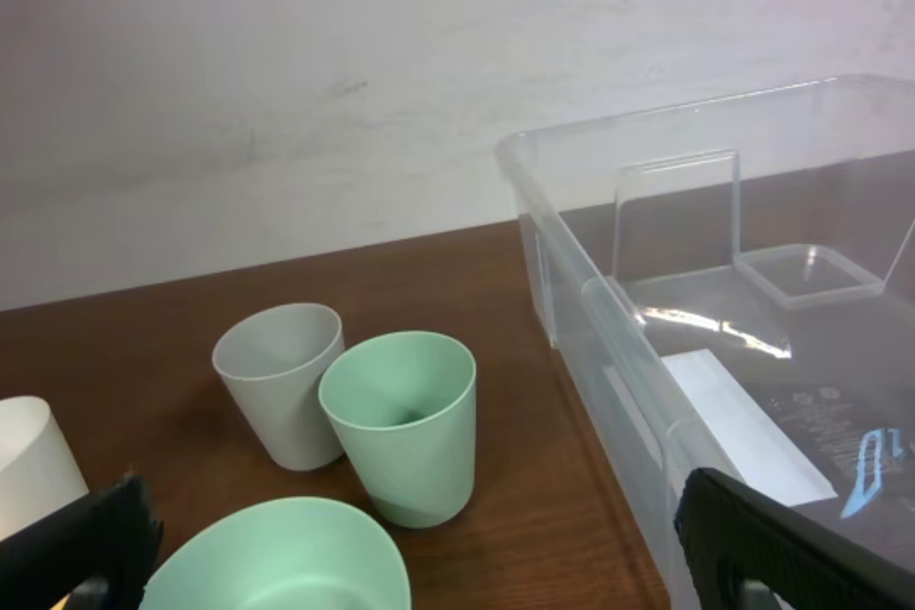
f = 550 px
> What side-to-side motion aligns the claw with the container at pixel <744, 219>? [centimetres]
right by 25.8
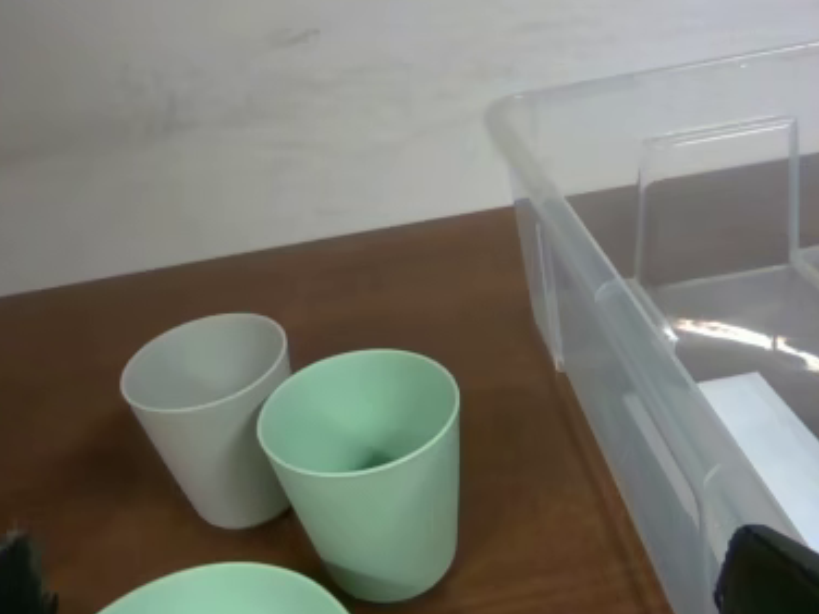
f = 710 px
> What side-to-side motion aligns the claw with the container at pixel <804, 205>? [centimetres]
right by 25.9
